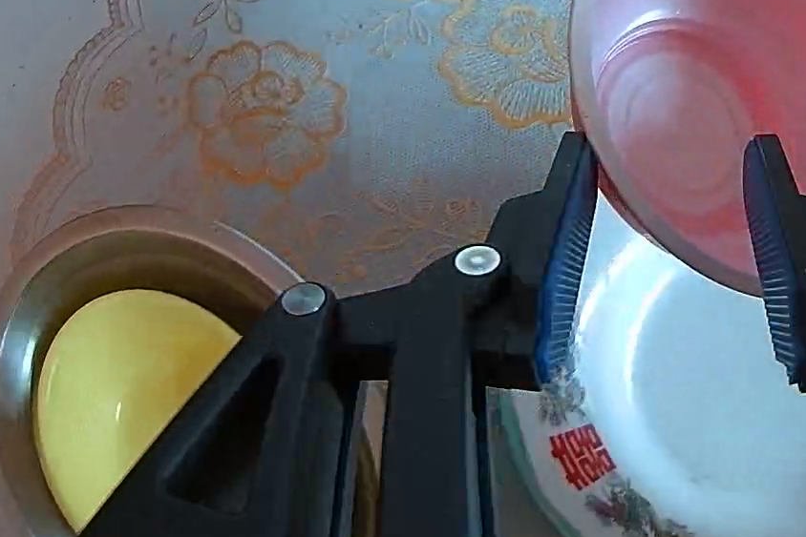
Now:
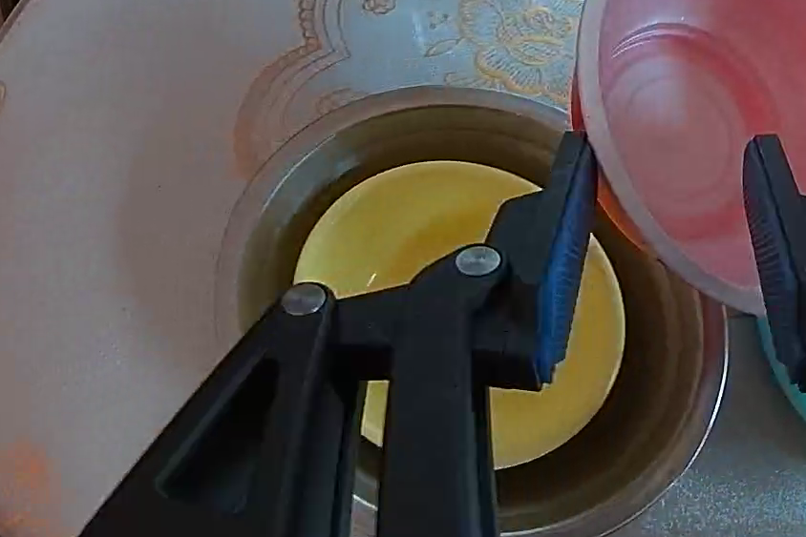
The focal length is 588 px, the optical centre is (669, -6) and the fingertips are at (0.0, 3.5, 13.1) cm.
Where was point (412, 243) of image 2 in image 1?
[139, 373]
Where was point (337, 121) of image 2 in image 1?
[51, 250]
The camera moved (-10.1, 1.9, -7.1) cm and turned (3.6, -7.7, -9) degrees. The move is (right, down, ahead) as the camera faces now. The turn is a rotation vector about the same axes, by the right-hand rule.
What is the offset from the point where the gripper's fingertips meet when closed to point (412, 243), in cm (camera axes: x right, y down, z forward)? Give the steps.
Same point in image 1: (139, 373)
Lens distortion: too large to triangulate
Depth ≈ 20.0 cm
Right of the camera ≈ -10.1 cm
Down from the camera ≈ 9.8 cm
From the fingertips = (right, down, depth) − fingertips = (-10.1, 9.8, 20.0) − (0.0, 3.5, 13.1) = (-10.1, 6.3, 6.9) cm
Between the fingers? no
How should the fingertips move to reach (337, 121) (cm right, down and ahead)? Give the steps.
Same point in image 1: (51, 250)
Lens distortion: too large to triangulate
Depth ≈ 19.5 cm
Right of the camera ≈ -12.7 cm
Down from the camera ≈ 4.8 cm
From the fingertips = (right, down, depth) − fingertips = (-12.7, 4.8, 19.5) − (0.0, 3.5, 13.1) = (-12.7, 1.3, 6.4) cm
Between the fingers? no
